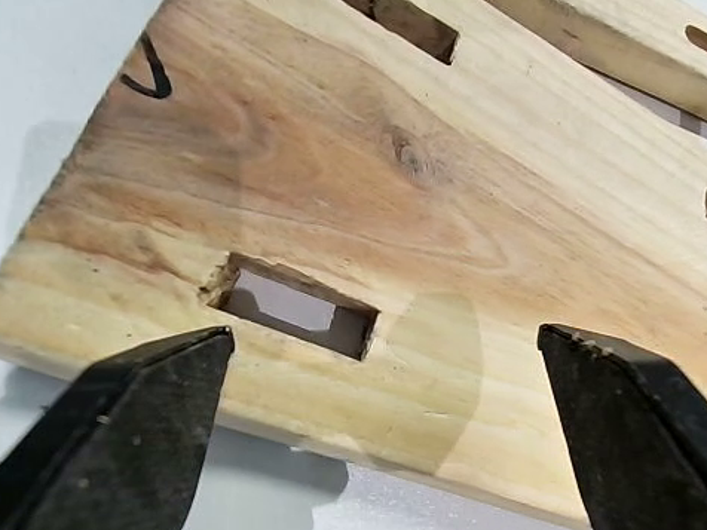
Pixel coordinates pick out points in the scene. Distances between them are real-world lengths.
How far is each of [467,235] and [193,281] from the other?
2.98 inches

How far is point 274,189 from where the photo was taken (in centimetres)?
11.9

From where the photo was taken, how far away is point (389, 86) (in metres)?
0.142

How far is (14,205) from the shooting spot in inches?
4.58

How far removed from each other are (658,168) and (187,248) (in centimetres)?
16.6

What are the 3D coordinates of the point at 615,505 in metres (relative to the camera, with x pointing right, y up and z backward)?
(0.041, -0.037, -0.066)

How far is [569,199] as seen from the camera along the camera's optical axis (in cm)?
14.9

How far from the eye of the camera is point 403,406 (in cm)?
10.9

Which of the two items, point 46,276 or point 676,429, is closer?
point 676,429

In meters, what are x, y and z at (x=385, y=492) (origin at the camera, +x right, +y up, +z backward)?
(0.009, -0.063, -0.118)

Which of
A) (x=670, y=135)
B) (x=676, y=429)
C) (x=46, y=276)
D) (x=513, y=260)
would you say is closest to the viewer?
(x=676, y=429)

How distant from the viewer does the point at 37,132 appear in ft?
0.404

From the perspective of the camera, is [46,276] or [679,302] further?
[679,302]

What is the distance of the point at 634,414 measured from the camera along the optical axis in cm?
6.2

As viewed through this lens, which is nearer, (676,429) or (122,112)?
(676,429)

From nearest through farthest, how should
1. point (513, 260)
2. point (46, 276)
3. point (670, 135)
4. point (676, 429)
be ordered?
point (676, 429)
point (46, 276)
point (513, 260)
point (670, 135)

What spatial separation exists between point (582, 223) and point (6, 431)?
0.549 ft

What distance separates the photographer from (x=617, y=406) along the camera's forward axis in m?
0.067

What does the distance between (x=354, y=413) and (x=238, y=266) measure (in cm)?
4.7

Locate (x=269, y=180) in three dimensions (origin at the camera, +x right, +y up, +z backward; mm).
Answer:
(-21, 21, -120)

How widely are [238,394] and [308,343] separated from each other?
20 mm

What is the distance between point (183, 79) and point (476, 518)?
144 millimetres

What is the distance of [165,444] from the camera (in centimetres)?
7.1
